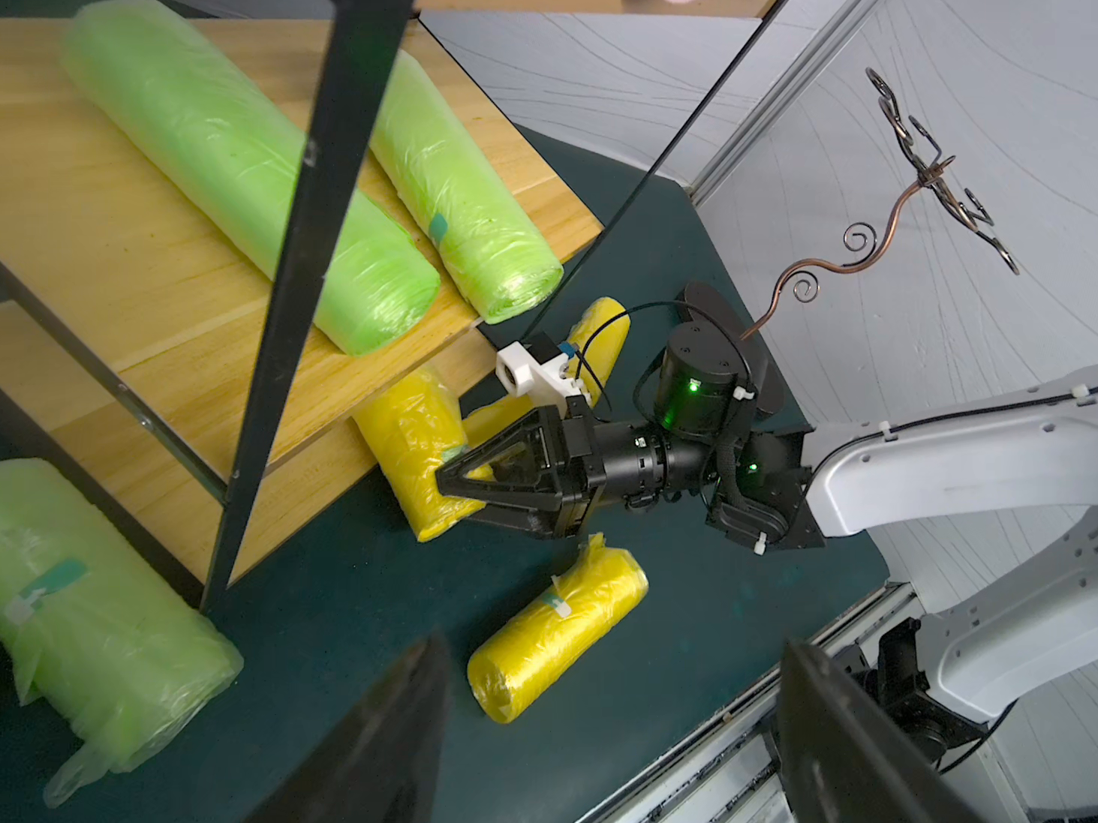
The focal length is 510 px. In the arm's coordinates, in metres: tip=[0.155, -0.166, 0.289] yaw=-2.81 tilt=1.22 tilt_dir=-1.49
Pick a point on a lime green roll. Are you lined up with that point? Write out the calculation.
Lime green roll: at (506, 271)
Going straight down, the gripper lands at: (328, 762)
Gap right in the image ~ -0.012 m (measured parallel to the ground, though from here the point appears right of the landing spot)
Gap up in the image ~ 0.181 m
Image right, in the arm's axes = (cos(yaw), sin(yaw)) = (cos(-2.81), sin(-2.81)) = (-0.946, -0.326)
Image up, in the arm's axes = (-sin(yaw), cos(yaw)) = (0.326, -0.946)
Move = gap right * image right + gap up * image up = -0.012 * (-0.946, -0.326) + 0.181 * (0.326, -0.946) = (0.070, -0.167) m
New position = tip + move = (0.155, -0.166) + (0.070, -0.167) = (0.225, -0.333) m
Length of the move = sqrt(0.070**2 + (-0.167)**2) = 0.181 m
Lined up (within 0.02 m)? 0.181 >= 0.02, so no
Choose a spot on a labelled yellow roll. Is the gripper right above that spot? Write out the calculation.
Labelled yellow roll: at (411, 425)
Going straight down, the gripper lands at: (328, 762)
Gap right in the image ~ -0.015 m (measured parallel to the ground, though from here the point appears right of the landing spot)
Gap up in the image ~ 0.172 m
Image right, in the arm's axes = (cos(yaw), sin(yaw)) = (cos(-2.81), sin(-2.81)) = (-0.946, -0.326)
Image up, in the arm's axes = (-sin(yaw), cos(yaw)) = (0.326, -0.946)
Move = gap right * image right + gap up * image up = -0.015 * (-0.946, -0.326) + 0.172 * (0.326, -0.946) = (0.070, -0.158) m
New position = tip + move = (0.155, -0.166) + (0.070, -0.158) = (0.225, -0.324) m
Length of the move = sqrt(0.070**2 + (-0.158)**2) = 0.173 m
Lined up (within 0.02 m)? 0.173 >= 0.02, so no
